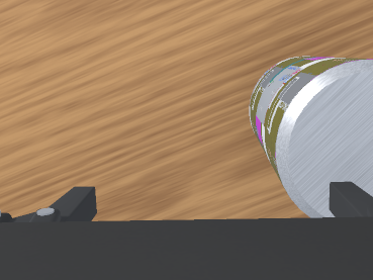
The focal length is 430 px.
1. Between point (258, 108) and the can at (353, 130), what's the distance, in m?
0.076 meters
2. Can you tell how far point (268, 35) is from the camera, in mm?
266 millimeters
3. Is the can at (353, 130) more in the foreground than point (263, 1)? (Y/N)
Y
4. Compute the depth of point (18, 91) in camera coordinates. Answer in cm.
28.2 centimeters
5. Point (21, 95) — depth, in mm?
283 millimeters
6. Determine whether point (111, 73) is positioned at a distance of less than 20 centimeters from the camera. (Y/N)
N
